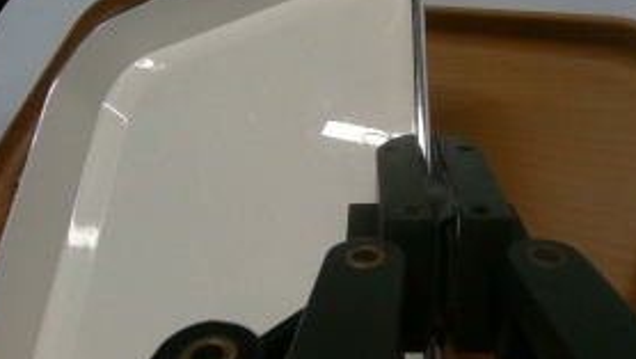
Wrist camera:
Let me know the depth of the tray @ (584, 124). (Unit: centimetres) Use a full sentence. The estimated depth of the tray @ (584, 124) from the camera is 14 centimetres.
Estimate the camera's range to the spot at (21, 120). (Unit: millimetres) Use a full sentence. In this image, the depth of the spot at (21, 120) is roughly 355 millimetres.
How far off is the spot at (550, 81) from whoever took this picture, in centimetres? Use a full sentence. The estimated depth of the spot at (550, 81) from the camera is 15 centimetres.
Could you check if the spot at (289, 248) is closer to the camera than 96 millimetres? no
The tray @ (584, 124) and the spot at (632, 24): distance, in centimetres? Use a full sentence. distance from the tray @ (584, 124) to the spot at (632, 24) is roughly 3 centimetres
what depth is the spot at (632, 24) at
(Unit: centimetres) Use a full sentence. The distance between the lens and the spot at (632, 24) is 13 centimetres.
